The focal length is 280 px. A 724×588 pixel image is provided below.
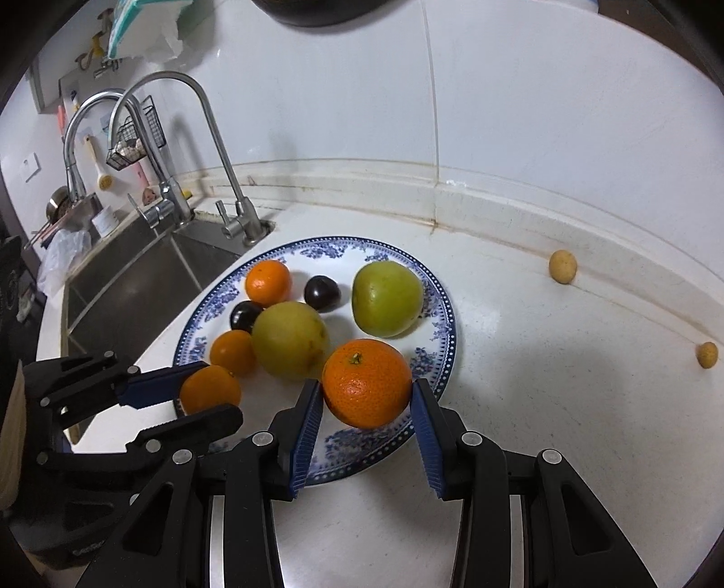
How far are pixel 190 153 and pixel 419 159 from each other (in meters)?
0.514

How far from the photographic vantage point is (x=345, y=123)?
257 mm

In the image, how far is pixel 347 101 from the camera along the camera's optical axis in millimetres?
234

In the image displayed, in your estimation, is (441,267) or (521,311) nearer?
(521,311)

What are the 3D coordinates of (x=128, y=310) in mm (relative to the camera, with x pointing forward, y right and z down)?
(296, -344, 0)

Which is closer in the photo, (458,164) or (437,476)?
(437,476)

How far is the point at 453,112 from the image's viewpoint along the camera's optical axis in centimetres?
19.4

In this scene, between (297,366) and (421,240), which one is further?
(421,240)

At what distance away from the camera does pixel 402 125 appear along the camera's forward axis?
0.229 m

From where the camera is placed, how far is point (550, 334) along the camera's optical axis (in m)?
0.172

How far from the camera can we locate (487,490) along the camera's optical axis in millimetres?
53

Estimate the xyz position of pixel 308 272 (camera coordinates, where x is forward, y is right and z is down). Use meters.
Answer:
(0.246, -0.051, -0.035)

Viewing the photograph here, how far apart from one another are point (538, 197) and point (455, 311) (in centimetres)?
13.8

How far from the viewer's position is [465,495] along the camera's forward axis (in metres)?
0.061

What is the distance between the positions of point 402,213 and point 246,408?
24.5 centimetres

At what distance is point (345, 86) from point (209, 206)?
1.202ft

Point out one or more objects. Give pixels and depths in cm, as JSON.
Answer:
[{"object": "steel sink", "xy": [136, 276], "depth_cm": 36.4}]

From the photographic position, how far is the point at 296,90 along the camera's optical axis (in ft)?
0.812
